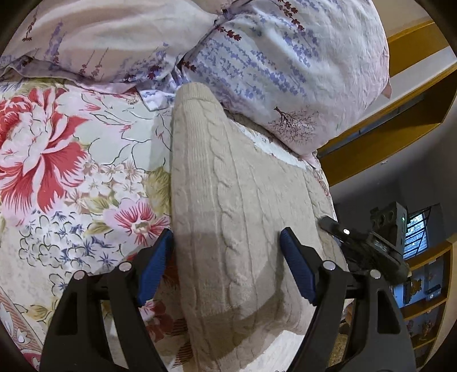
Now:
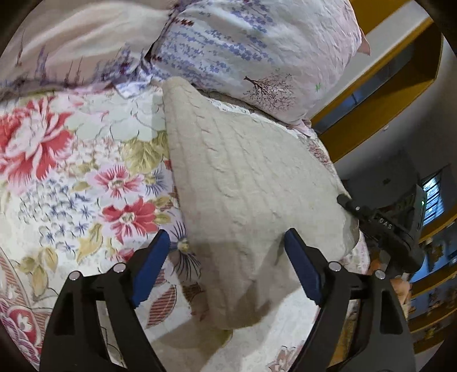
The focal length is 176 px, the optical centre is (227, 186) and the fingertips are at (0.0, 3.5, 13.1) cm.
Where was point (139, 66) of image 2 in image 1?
[170, 73]
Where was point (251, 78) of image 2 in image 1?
[281, 109]
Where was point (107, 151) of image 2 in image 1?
[129, 183]
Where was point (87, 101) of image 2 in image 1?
[105, 105]
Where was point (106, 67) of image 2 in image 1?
[133, 67]
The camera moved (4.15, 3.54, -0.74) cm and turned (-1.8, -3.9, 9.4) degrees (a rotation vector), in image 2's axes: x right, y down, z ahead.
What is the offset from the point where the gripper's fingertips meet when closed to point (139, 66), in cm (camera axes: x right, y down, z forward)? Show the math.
In image 1: (170, 73)
Lens distortion: too large to triangulate
Estimated depth ≈ 17.1 cm
Right of the camera ≈ -11.6 cm
Down from the camera ≈ -15.9 cm
From the fingertips = (right, down, depth) - fingertips = (-11.6, -15.9, 17.1) - (0.0, 3.5, 13.1) = (-11.6, -19.4, 4.0) cm
Would the fingertips close on that exact spot? no
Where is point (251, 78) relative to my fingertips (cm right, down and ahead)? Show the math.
In image 1: (281, 109)
Lens distortion: noticeable, but triangulation still works here
Without the rotation = (281, 109) rotated by (1.8, 3.9, -9.4) degrees = (281, 91)
Disparity in x = 281 - 251 = 30 px
Pixels from centre = 281 - 227 = 54 px
Depth = (focal length × move right - pixels from centre × move ahead) / disparity = (176 × 4.15 - 54 × (-0.74)) / 30 = (730.4 - (-39.96)) / 30 = 770.36 / 30 = 25.7 cm
Right of the camera ≈ 4.1 cm
Down from the camera ≈ -18.5 cm
From the fingertips = (right, down, depth) - fingertips = (4.1, -18.5, 25.7) - (0.0, 3.5, 13.1) = (4.1, -22.0, 12.6) cm
Would the fingertips close on that exact spot? no
